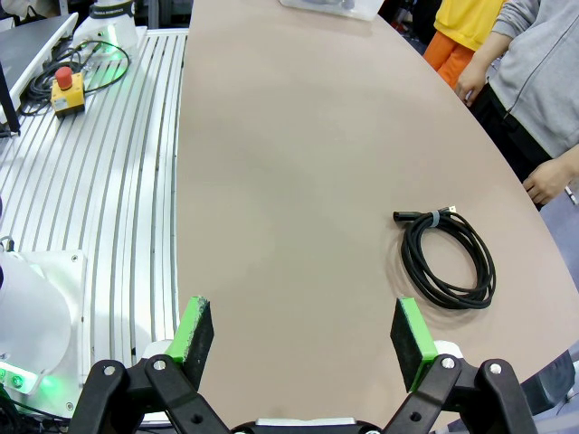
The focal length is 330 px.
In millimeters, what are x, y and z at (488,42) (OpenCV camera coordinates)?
(596, -553, 757)

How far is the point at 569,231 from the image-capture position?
199.6 centimetres

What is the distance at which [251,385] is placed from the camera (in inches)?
9.90

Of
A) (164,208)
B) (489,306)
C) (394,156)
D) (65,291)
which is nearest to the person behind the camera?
(489,306)

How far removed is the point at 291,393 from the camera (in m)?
0.254

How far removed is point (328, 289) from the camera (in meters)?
0.318

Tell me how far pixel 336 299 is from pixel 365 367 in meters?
0.072

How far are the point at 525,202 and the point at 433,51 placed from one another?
5.340 ft

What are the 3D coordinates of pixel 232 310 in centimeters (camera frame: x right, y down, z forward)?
(-5.3, 7.7, 28.7)

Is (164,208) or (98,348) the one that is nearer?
(98,348)

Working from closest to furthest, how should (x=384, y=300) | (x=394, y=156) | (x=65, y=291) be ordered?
(x=384, y=300)
(x=65, y=291)
(x=394, y=156)

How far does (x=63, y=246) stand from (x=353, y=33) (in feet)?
2.641

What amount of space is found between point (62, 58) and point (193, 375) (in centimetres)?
97.1

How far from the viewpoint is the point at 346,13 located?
31.46 inches

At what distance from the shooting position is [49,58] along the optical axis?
667mm

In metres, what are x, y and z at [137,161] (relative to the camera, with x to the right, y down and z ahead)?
(-0.281, -0.116, 0.547)

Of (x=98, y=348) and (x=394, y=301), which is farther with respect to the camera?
(x=98, y=348)

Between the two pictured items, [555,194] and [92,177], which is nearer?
[92,177]

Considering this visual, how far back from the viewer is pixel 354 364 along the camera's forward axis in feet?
0.916

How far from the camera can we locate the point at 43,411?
27.1cm

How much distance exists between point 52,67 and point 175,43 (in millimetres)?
371

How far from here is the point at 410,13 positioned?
115.75 inches

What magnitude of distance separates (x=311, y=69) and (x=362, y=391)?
0.537m
